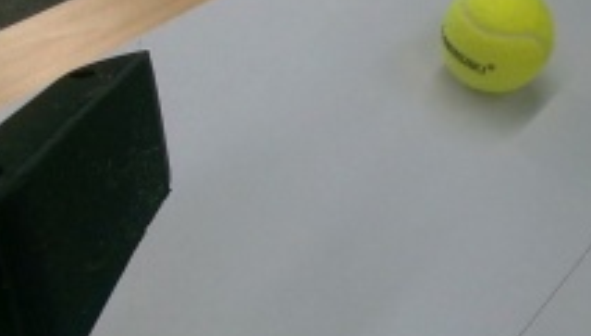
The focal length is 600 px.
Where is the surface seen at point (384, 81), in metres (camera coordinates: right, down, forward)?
(0.056, -0.054, 0.370)

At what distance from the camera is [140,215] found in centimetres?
9.3

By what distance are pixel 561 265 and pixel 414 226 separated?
0.074 metres

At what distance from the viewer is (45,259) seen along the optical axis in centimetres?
7.3

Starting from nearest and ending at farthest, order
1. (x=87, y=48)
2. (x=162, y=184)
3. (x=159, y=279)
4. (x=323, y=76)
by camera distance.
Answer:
(x=162, y=184)
(x=159, y=279)
(x=323, y=76)
(x=87, y=48)

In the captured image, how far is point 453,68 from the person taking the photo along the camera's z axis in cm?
34.3

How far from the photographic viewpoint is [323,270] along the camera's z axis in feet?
0.947

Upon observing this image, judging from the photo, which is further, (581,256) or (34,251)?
(581,256)

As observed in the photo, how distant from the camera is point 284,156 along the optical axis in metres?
0.335

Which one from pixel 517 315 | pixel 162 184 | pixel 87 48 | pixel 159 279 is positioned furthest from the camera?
pixel 87 48

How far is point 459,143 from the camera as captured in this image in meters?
0.334

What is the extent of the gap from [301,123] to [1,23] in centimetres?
144.4

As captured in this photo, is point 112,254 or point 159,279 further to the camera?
point 159,279

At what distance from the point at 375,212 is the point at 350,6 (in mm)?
177

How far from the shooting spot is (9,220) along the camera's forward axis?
6.8 centimetres

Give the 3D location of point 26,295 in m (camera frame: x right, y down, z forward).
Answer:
(-0.029, 0.014, 0.072)

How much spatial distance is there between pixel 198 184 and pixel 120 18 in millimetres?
197

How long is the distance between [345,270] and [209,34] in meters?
0.199

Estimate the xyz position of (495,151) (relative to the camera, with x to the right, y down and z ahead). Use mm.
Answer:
(113, -9, 328)

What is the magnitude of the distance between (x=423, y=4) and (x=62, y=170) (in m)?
0.383

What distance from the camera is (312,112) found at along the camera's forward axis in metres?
0.356

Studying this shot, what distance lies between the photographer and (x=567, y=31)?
1.286 ft

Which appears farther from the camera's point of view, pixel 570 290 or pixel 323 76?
pixel 323 76
